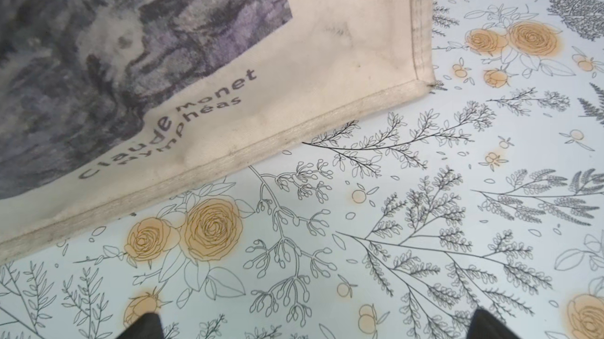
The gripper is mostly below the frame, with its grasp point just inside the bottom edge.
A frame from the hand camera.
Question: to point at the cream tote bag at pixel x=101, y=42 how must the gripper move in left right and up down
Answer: left 77 mm, up 69 mm

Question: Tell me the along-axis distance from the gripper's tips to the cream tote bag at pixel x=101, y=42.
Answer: 58 mm

